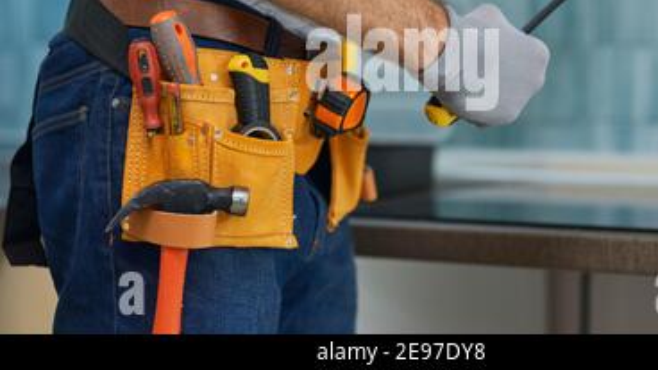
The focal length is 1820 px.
What's the straight distance from the hammer located at column 179, row 256 over to the blue jeans located at column 115, row 265 (meters)?

Approximately 0.07 m

would the white work glove be more than 0.3 m across
Reply YES or NO.

NO

Does the hammer stretch wider than 0.09 m? Reply YES or NO.

YES

